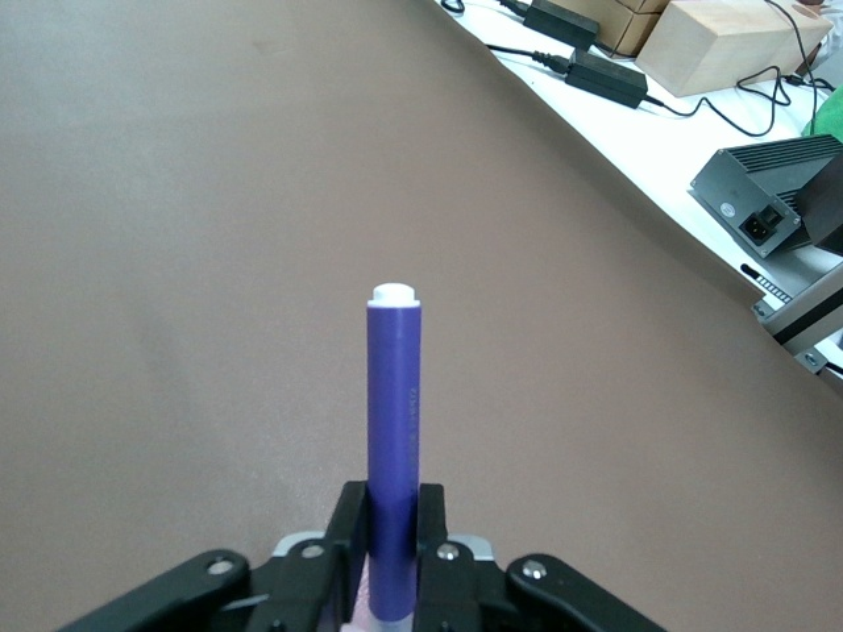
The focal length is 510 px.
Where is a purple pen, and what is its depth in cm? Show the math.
Position in the image: (393, 312)
Opposite edges: (368, 456), (418, 456)
Span in the image = 418 - 368 = 50 px
True span ≈ 1.5 cm
Distance from the camera = focal length · true span / span in the image = 510 · 1.5 / 50 = 15.3 cm
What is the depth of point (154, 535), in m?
0.244
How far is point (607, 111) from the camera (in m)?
0.640
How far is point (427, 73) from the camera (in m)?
0.570
